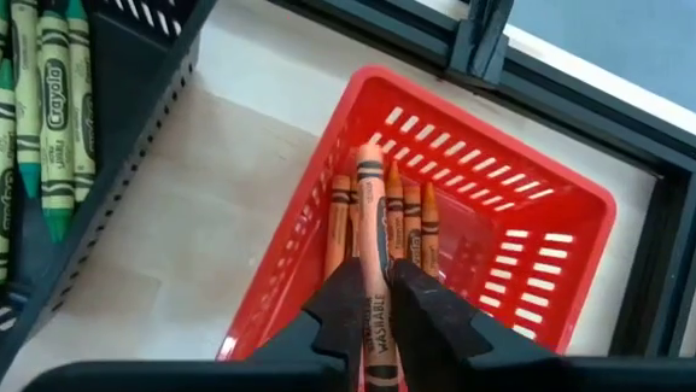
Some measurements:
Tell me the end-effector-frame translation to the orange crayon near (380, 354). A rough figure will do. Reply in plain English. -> You'd move 0cm left, 1cm down and 2cm back.
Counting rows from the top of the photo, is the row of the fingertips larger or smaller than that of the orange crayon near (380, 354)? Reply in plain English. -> The row number is smaller for the fingertips.
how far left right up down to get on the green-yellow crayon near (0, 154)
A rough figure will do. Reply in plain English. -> The offset is 15cm left and 2cm up.
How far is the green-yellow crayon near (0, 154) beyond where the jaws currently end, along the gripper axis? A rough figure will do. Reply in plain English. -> 6cm forward.
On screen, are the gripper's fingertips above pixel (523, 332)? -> Yes.
